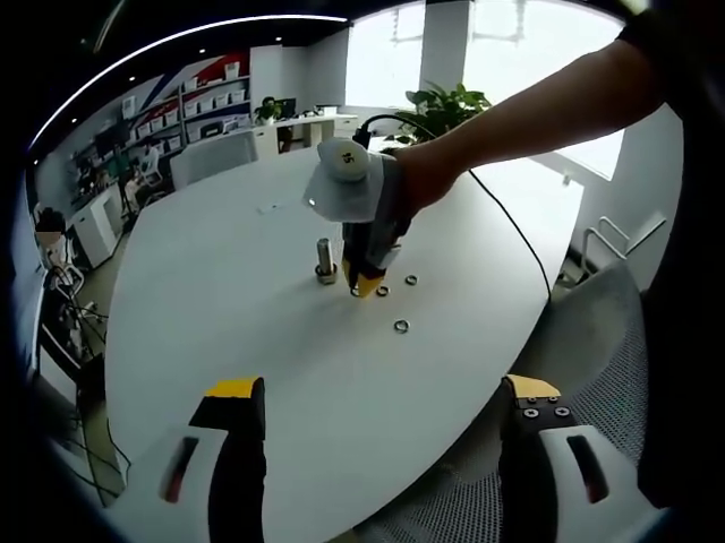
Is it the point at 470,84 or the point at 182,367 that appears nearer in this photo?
the point at 182,367

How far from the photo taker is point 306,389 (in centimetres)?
23.0

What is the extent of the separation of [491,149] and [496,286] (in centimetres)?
23.8

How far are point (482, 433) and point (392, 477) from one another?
0.103 m

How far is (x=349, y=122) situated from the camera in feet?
10.050

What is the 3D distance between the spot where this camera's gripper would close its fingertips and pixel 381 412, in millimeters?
129

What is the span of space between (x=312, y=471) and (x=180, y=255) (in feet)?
1.618

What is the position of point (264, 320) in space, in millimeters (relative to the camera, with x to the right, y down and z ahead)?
(-151, 60, 294)

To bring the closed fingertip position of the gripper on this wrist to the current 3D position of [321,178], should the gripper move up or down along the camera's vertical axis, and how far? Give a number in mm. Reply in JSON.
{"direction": "up", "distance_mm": 145}

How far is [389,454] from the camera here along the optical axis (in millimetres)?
183

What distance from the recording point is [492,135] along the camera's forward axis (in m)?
0.180

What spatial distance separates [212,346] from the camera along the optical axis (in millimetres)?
253

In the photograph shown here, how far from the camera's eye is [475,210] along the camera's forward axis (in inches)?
22.60

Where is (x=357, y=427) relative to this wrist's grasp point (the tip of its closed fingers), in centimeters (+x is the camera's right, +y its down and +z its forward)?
(-2.2, 9.1, 8.8)

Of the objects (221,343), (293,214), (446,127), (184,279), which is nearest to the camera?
(221,343)

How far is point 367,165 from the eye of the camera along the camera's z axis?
17.6 cm

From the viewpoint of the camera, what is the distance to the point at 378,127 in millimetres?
3227

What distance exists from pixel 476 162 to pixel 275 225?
16.42 inches

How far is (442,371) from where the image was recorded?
0.253 metres

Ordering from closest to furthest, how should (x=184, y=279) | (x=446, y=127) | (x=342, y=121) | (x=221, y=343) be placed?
(x=221, y=343)
(x=184, y=279)
(x=446, y=127)
(x=342, y=121)

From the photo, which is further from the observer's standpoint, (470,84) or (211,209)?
(470,84)

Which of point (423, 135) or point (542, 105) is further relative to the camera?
point (423, 135)

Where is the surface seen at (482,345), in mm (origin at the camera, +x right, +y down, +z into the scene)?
(136, 89, 278)

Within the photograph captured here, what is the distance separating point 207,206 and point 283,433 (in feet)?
2.219

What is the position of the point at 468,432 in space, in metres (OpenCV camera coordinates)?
(0.096, 0.162, 0.197)

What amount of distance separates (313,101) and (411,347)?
5.496 m

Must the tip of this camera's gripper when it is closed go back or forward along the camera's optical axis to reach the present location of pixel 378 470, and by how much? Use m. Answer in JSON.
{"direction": "forward", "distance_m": 0.054}
